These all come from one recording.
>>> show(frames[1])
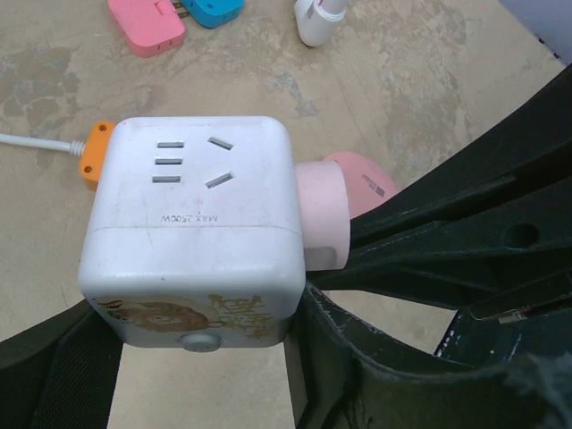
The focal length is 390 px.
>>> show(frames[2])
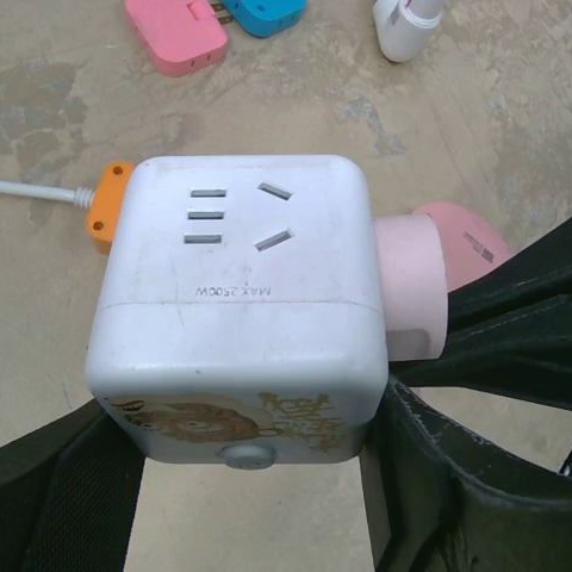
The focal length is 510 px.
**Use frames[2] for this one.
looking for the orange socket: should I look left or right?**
left

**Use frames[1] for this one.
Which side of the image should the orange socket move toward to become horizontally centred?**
right

